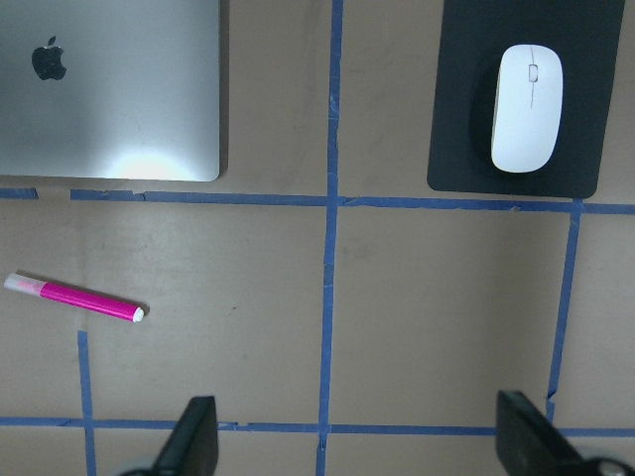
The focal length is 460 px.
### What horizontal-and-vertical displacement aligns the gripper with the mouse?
17.2 centimeters right / 14.6 centimeters up.

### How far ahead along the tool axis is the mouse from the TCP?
About 26.6 centimeters.

